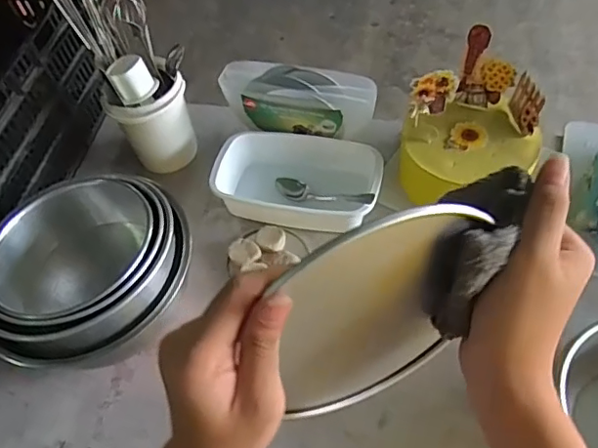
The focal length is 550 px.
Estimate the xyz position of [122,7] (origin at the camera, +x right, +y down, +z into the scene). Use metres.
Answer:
(-0.233, -0.286, 0.721)

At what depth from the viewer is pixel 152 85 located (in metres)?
0.759

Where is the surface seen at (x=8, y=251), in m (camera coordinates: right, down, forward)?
(-0.342, 0.032, 0.643)

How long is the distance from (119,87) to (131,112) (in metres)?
0.037

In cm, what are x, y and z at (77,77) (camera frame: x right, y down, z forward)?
(-34.5, -22.8, 85.1)

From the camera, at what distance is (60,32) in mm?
795

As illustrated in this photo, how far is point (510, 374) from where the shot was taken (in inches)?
9.97

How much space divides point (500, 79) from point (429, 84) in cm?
9.4

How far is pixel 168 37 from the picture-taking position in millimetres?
2031

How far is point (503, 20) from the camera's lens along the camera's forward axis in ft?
6.552

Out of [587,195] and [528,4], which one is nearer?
[587,195]

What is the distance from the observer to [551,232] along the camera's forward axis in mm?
252

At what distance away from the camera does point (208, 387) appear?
0.221m

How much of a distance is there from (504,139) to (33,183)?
0.649 m

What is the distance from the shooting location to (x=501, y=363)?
255mm

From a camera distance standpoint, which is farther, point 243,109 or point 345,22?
point 345,22

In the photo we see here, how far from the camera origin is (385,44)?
6.670 feet

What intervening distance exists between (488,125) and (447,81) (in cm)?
8.3

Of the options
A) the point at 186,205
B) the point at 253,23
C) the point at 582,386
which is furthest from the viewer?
the point at 253,23

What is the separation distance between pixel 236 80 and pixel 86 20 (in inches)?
9.01

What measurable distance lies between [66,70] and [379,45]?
1.444m

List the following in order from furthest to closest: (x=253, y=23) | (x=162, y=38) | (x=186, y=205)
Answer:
1. (x=253, y=23)
2. (x=162, y=38)
3. (x=186, y=205)

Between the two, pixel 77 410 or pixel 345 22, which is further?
pixel 345 22
